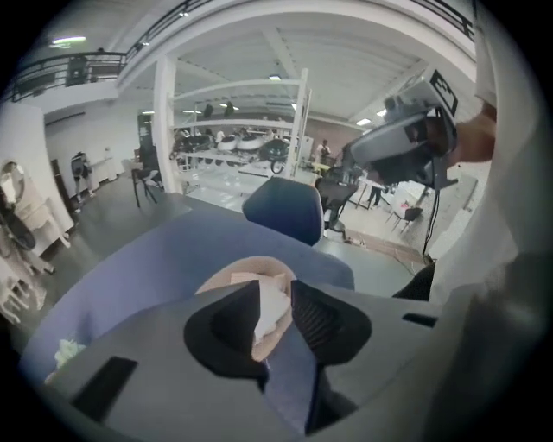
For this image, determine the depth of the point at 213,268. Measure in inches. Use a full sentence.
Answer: As far as I can tell, the point at 213,268 is 11.8 inches from the camera.
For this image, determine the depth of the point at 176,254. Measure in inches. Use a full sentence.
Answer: As far as I can tell, the point at 176,254 is 12.1 inches from the camera.
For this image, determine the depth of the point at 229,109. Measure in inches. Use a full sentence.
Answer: As far as I can tell, the point at 229,109 is 64.8 inches from the camera.
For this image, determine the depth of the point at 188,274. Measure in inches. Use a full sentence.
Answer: As far as I can tell, the point at 188,274 is 10.6 inches from the camera.
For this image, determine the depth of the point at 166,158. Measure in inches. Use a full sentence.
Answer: As far as I can tell, the point at 166,158 is 64.1 inches from the camera.
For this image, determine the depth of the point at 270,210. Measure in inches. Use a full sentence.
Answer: As far as I can tell, the point at 270,210 is 26.9 inches from the camera.
